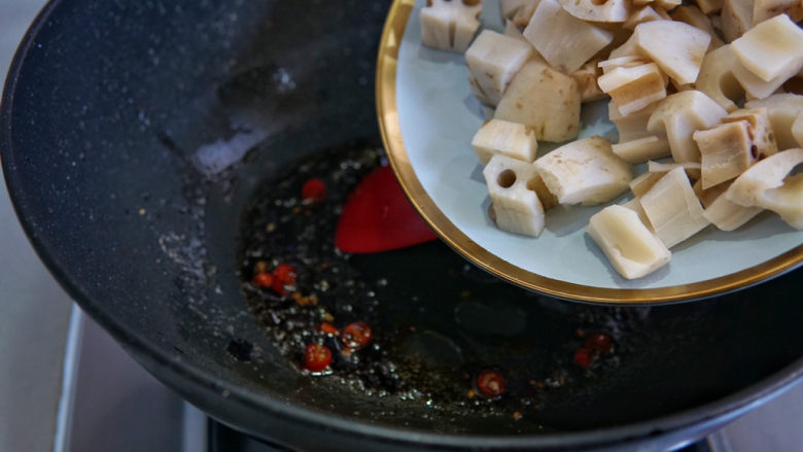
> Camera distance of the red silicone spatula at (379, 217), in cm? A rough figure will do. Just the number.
65
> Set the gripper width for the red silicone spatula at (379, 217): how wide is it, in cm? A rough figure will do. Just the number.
5
